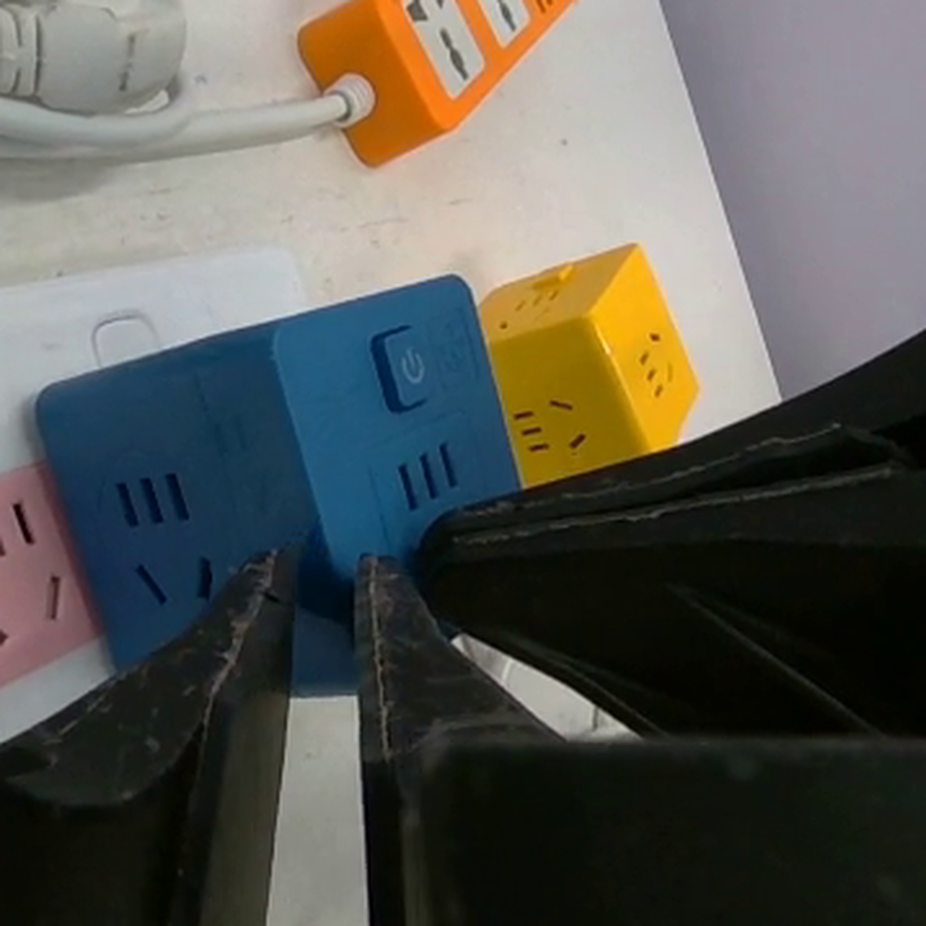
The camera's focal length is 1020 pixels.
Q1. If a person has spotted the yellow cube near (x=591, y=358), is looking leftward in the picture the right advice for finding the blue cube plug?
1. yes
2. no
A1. 1.

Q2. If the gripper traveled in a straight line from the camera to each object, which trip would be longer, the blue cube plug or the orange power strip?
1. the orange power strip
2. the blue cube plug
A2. 1.

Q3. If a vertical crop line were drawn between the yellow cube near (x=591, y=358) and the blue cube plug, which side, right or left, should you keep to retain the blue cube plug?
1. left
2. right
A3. 1.

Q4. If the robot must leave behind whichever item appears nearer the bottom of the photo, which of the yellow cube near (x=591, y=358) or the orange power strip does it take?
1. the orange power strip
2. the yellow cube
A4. 1.

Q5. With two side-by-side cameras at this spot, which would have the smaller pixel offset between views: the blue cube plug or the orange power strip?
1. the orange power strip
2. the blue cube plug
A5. 1.

